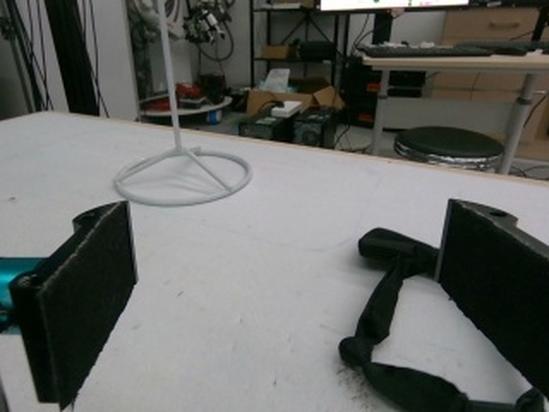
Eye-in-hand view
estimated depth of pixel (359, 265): 252 millimeters
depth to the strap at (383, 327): 190 millimeters
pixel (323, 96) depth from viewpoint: 2759 millimeters
